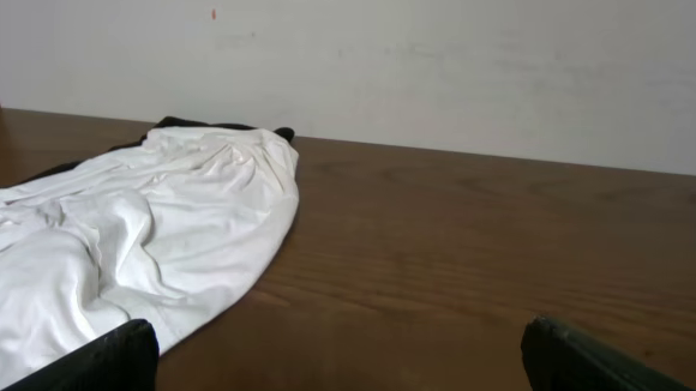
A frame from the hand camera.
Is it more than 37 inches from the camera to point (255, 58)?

No.

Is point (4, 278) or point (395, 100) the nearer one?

The closer one is point (4, 278).

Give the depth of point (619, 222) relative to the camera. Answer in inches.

Roughly 19.1 inches.

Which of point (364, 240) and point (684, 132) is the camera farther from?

Farther: point (684, 132)

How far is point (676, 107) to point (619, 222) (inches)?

About 9.7 inches, straight-line.

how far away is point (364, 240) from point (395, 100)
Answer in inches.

The distance is about 10.8 inches.

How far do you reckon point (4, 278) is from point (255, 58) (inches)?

Straight line: 16.0 inches.

